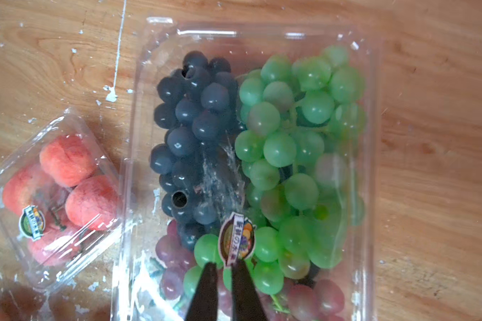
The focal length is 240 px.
More than 50mm wide: is that true of the small sticker @ [31, 222]? Return a boolean.
False
